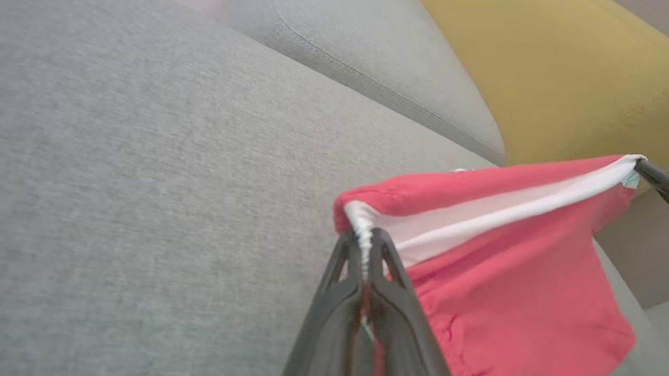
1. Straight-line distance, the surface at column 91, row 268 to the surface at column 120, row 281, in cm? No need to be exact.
1cm.
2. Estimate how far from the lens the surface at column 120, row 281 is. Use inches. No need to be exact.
5in.
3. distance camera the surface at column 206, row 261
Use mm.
135mm.
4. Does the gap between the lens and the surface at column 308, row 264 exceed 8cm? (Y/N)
Y.
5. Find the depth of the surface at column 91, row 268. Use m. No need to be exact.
0.11m.
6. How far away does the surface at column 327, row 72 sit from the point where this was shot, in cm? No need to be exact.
49cm.
